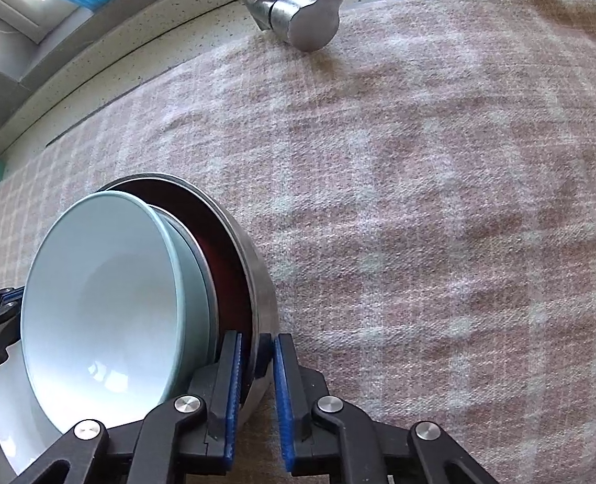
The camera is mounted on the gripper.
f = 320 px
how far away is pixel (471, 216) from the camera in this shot 15.9 centimeters
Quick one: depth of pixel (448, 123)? 17.5 centimeters
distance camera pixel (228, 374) 8.8 centimeters
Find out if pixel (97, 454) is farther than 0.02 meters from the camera Yes
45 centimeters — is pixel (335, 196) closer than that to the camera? Yes
